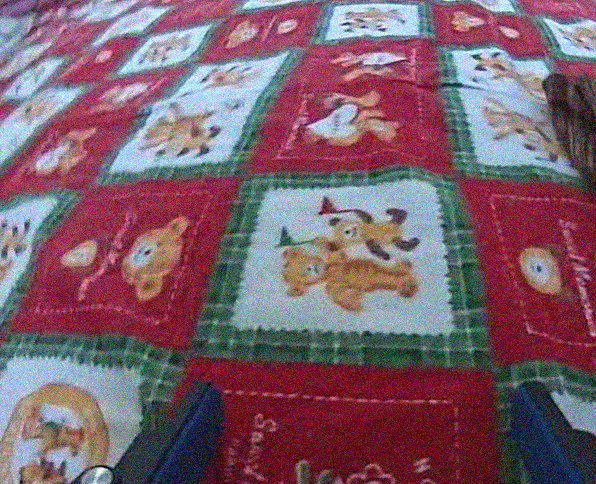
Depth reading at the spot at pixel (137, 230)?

around 7.7 in

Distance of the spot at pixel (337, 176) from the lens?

around 7.8 in

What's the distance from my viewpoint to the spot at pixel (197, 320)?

around 6.0 in

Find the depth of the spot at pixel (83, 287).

around 6.9 in

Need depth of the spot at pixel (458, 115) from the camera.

around 8.9 in

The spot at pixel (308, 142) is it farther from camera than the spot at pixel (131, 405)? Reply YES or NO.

YES

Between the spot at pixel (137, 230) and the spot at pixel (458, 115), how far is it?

around 6.8 in

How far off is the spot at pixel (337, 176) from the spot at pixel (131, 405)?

around 5.0 in

